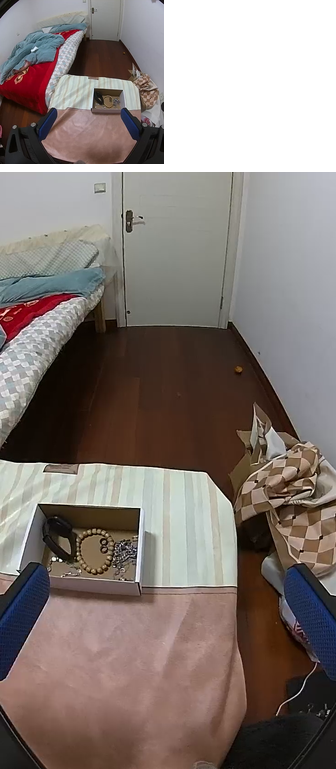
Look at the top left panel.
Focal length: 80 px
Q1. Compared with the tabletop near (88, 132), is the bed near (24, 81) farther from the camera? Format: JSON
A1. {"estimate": true}

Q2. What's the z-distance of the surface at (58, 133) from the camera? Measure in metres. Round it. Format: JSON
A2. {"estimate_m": 0.34}

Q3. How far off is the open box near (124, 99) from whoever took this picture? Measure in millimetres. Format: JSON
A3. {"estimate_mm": 365}

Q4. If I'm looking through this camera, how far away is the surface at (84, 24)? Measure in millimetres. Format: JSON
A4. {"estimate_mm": 1490}

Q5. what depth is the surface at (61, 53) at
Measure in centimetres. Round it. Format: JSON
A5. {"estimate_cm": 76}

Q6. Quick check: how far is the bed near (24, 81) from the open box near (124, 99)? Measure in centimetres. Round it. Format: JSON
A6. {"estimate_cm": 75}

